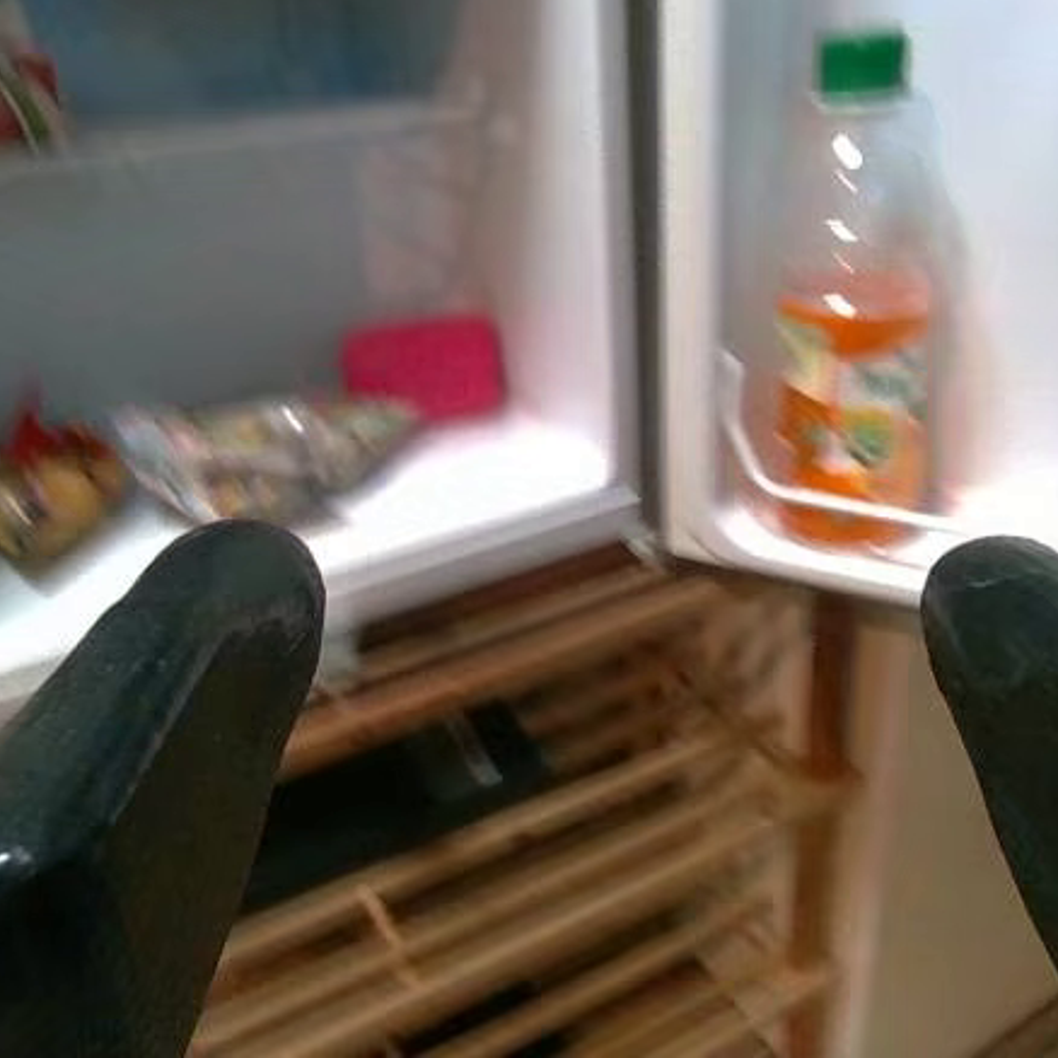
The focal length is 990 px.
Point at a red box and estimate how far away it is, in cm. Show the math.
Pixel: (426, 361)
Edges: (342, 378), (504, 364)
Apparent size = sqrt((504 - 342)^2 + (378 - 364)^2) = 163 px
Physical size: about 9.8 cm
Depth = focal length * physical size / apparent size = 990 * 9.8 / 163 = 59.5 cm
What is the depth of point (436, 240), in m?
0.620
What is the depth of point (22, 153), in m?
0.441
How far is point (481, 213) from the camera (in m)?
0.577
